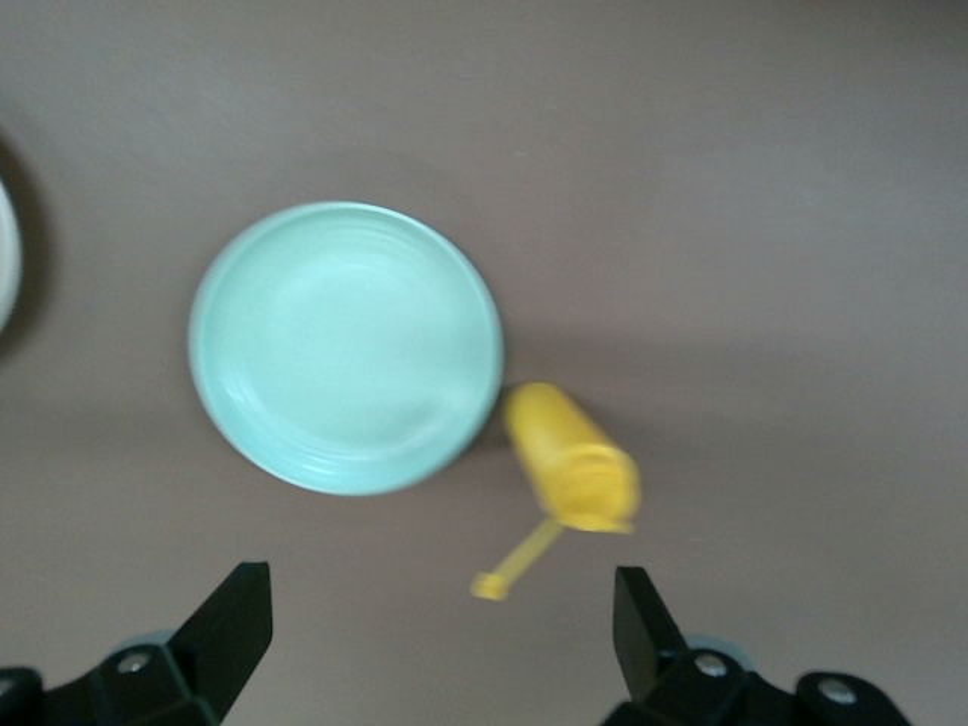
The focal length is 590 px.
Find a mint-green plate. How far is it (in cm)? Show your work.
Pixel: (348, 354)
Edges: (189, 348), (501, 348)
Size in the image = 501 - 189 = 312 px
True size ~ 20.4 cm
Distance from the camera = focal length * true size / size in the image = 590 * 20.4 / 312 = 38.6 cm
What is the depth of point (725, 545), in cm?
49.0
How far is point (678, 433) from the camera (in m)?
0.461
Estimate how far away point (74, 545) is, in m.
0.425
